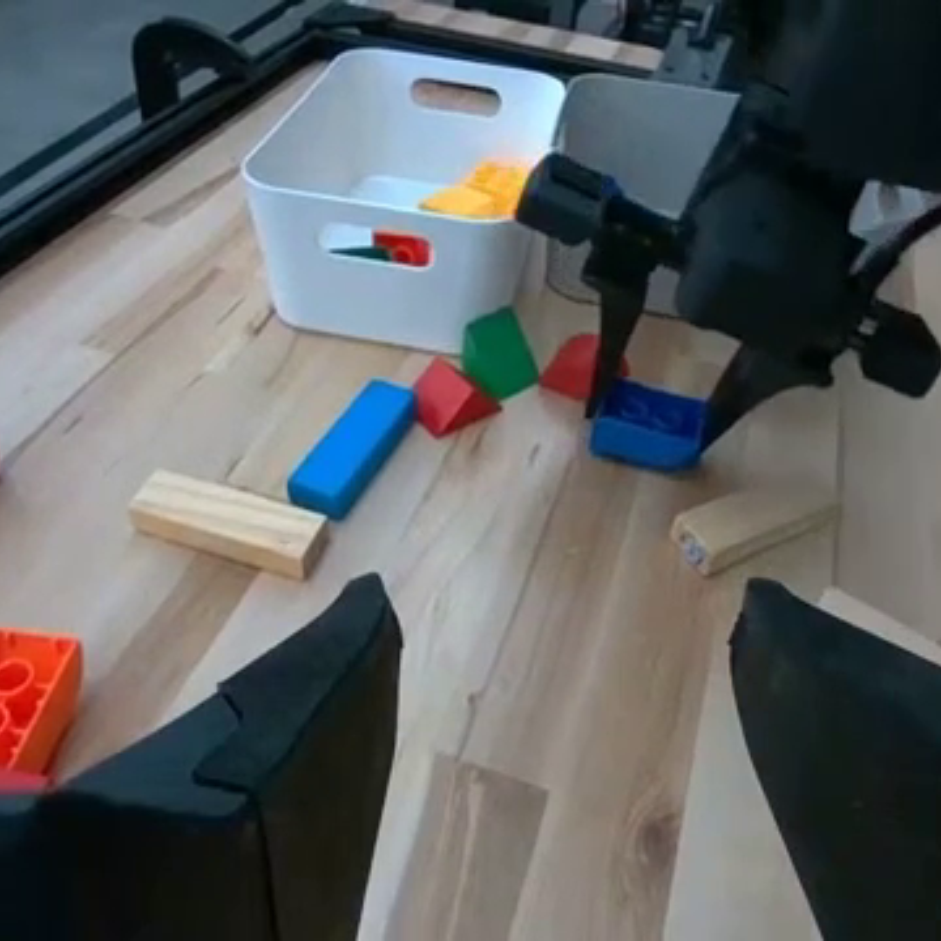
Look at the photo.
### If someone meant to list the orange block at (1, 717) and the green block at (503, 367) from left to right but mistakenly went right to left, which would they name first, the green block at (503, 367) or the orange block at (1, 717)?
the green block

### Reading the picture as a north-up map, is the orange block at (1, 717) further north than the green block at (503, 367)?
no

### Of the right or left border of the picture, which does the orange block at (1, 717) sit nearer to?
left

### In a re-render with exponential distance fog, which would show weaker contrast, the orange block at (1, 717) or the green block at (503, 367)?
the green block

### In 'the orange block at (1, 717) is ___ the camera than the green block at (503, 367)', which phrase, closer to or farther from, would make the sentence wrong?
farther from

